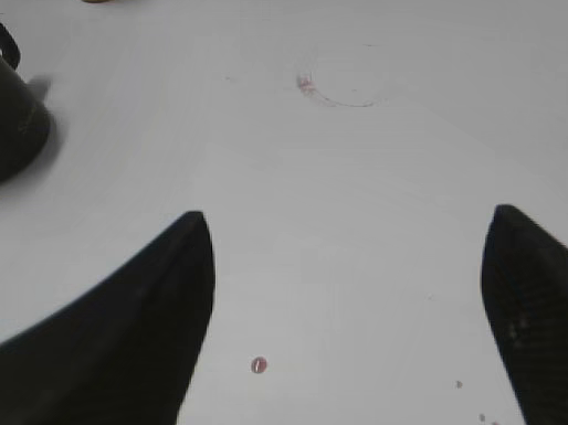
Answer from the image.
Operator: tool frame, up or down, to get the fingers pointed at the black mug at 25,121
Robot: down
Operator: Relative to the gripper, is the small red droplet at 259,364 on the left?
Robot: yes
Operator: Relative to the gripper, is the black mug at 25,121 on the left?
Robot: yes
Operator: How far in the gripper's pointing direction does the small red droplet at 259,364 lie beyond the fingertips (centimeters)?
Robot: approximately 13.3 cm
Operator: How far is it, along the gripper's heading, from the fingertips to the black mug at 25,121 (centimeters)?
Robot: approximately 26.5 cm
